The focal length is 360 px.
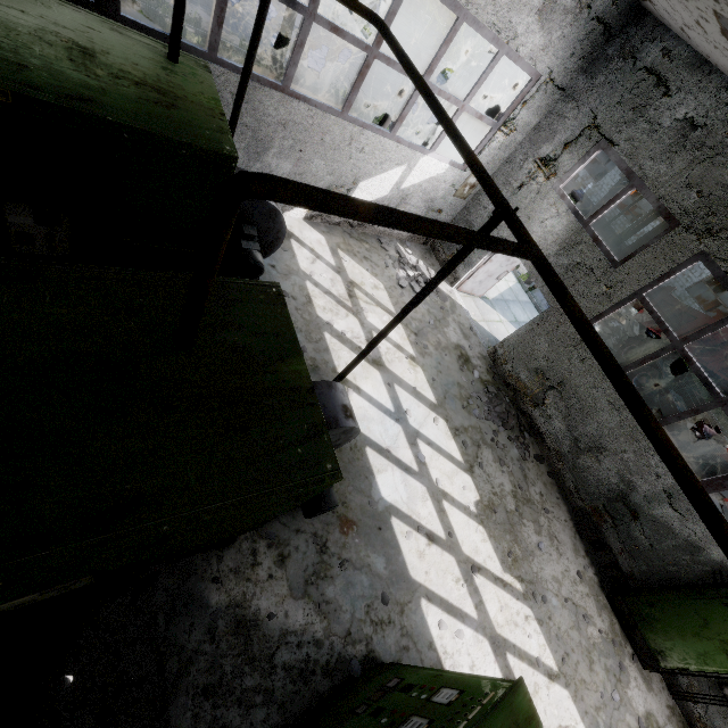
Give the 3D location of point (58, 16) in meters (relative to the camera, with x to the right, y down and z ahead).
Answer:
(-3.34, -3.80, 3.98)

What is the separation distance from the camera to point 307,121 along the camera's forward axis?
729 centimetres

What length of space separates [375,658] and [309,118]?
9389 mm

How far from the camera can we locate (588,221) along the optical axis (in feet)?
28.1

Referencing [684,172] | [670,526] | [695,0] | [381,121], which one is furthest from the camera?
[381,121]

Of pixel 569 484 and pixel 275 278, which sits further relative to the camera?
pixel 569 484

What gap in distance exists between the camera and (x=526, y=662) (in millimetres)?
6363

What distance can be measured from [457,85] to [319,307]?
92.8 ft

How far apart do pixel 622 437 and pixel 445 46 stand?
8.94 metres

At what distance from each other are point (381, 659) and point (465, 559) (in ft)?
7.76

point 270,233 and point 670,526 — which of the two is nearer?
point 270,233

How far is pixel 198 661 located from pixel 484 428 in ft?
23.3

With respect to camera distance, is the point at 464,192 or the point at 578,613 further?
the point at 464,192

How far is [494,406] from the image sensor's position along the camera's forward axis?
31.5 ft

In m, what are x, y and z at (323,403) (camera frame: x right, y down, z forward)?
(-0.50, 0.49, 4.53)

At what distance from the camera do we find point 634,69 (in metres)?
7.68

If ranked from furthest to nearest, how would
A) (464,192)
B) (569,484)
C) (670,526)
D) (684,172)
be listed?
(464,192)
(569,484)
(670,526)
(684,172)

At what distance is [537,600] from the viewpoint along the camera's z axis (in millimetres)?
7137

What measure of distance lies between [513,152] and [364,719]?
39.2 feet

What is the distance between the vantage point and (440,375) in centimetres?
916

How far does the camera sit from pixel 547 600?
732 centimetres

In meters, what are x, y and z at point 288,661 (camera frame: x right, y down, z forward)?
(-0.96, 3.79, 4.63)

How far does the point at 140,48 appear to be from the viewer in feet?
14.6
